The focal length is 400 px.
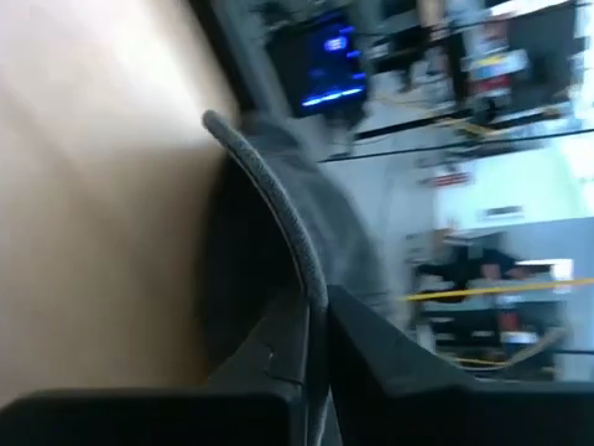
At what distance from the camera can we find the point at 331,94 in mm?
2064

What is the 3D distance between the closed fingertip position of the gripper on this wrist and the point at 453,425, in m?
0.072

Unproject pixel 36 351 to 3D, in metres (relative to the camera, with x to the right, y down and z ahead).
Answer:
(-0.079, 0.039, 0.116)

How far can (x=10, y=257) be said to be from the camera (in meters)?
0.113

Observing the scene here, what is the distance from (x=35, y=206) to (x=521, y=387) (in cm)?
13.5

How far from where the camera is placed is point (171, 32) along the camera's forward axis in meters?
0.193

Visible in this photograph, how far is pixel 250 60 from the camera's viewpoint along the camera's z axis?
0.748ft

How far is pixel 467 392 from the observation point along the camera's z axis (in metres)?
0.037

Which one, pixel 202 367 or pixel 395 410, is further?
pixel 202 367

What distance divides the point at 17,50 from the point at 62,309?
8.5 centimetres

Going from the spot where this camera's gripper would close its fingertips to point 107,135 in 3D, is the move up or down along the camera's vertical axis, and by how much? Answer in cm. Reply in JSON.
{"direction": "up", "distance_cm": 5.4}

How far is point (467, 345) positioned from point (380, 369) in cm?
404.0

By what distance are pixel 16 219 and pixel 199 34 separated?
144 millimetres

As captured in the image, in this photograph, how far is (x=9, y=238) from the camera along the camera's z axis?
113 mm

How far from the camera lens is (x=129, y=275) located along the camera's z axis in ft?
0.499

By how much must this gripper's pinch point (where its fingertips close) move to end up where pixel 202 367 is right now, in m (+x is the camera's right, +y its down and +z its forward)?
(-0.047, 0.047, 0.074)

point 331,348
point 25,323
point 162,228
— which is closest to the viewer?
point 331,348

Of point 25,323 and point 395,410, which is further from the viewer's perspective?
point 25,323

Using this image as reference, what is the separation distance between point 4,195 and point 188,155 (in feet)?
0.298

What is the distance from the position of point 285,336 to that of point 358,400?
17 mm

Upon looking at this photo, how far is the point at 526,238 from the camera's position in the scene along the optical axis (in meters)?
3.763

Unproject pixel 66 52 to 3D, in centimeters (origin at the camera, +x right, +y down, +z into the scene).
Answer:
(-8.3, -6.1, 13.9)

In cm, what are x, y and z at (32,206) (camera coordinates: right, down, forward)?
(-8.4, -0.5, 12.1)

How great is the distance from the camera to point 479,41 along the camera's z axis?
2021mm

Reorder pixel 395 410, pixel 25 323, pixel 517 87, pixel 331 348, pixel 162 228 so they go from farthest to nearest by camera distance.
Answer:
pixel 517 87, pixel 162 228, pixel 25 323, pixel 331 348, pixel 395 410

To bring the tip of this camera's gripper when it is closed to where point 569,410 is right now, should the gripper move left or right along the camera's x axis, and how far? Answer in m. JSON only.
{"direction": "right", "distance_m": 0.021}

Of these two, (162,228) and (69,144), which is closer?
(69,144)
